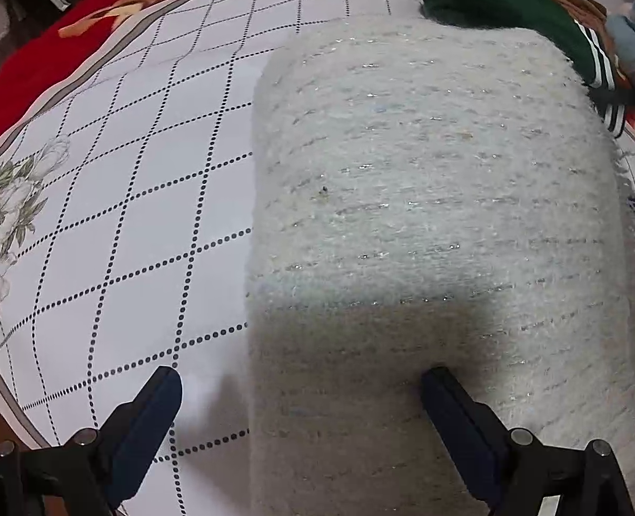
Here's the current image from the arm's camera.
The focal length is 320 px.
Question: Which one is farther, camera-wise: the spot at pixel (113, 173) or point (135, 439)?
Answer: spot at pixel (113, 173)

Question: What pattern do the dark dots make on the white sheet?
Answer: A grid of dotted lines

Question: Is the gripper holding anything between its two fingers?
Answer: No, its fingers are open and nothing is gripped between them.

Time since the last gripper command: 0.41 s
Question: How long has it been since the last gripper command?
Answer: It has been 0.41 s since the last gripper command.

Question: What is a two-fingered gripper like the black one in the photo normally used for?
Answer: It is used for grasping and moving objects.

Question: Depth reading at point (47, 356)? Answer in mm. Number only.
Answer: 137

